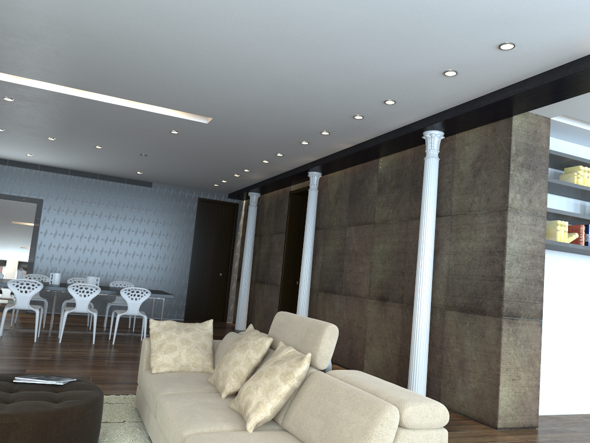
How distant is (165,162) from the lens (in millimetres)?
9135

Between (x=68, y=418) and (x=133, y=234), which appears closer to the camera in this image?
(x=68, y=418)

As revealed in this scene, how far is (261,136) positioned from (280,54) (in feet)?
8.61

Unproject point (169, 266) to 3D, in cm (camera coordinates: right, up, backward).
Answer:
(-282, -101, -1145)

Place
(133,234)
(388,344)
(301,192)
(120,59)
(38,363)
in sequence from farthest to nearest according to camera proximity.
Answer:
(133,234) > (301,192) > (388,344) > (38,363) > (120,59)

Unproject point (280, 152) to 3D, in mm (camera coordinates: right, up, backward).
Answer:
(-209, 1019, -7562)

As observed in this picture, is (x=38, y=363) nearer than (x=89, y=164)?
Yes

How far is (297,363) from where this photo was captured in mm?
2742

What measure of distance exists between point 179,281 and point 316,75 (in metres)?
7.94

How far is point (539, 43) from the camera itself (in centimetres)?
364

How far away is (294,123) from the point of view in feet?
19.9

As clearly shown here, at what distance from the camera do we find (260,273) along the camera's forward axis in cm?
1066

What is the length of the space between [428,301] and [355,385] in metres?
3.00

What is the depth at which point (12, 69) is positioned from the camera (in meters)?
5.15

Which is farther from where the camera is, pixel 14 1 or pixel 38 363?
pixel 38 363

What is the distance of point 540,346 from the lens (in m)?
4.86

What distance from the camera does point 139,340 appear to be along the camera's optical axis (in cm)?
795

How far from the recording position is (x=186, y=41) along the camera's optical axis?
414 centimetres

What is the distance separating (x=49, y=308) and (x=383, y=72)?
889 cm

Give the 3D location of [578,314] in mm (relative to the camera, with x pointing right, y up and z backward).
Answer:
(3144, -1027, -5672)

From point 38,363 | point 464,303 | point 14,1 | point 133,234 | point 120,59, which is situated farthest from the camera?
point 133,234

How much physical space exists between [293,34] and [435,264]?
9.94 feet

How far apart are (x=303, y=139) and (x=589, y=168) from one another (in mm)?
3307
